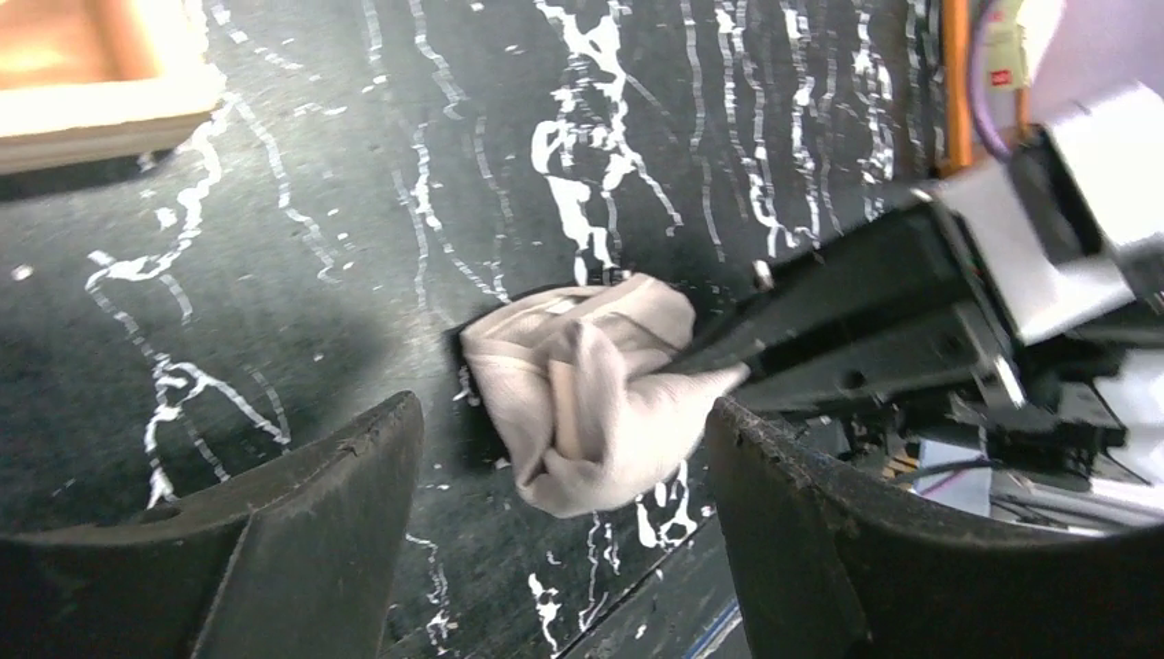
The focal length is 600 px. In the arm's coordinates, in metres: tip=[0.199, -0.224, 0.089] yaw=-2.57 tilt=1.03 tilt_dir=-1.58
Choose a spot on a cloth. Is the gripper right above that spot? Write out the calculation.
Cloth: at (590, 398)
Where the gripper would land: (420, 373)
Error right in the image ≈ 0.037 m
Error up in the image ≈ -0.007 m
Image right, in the arm's axes = (cos(yaw), sin(yaw)) = (cos(-2.57), sin(-2.57)) = (-0.841, -0.541)
Image up, in the arm's axes = (-sin(yaw), cos(yaw)) = (0.541, -0.841)
Move = error right * image right + error up * image up = 0.037 * (-0.841, -0.541) + (-0.007) * (0.541, -0.841) = (-0.035, -0.014) m
Goal = tip + move = (0.199, -0.224) + (-0.035, -0.014) = (0.164, -0.238) m
Length of the move = sqrt((-0.035)^2 + (-0.014)^2) = 0.038 m
Lined up (within 0.02 m)? 0.038 >= 0.02, so no
